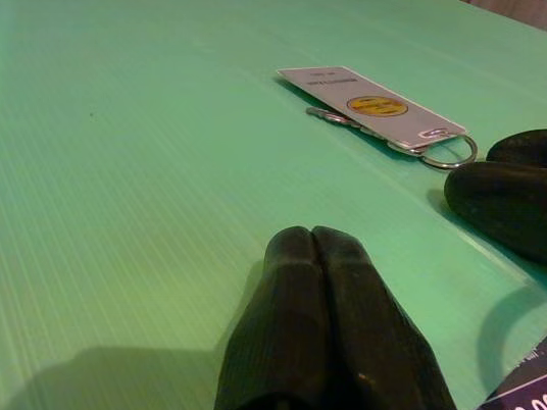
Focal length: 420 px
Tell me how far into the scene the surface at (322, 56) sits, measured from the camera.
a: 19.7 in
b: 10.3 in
b
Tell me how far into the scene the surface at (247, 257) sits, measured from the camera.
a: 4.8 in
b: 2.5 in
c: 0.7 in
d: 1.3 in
a
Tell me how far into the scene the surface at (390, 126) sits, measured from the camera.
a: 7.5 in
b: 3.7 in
a
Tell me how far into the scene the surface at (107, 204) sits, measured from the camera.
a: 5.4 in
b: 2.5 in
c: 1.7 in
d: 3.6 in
a
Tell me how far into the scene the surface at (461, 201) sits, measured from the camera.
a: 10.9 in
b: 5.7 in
b
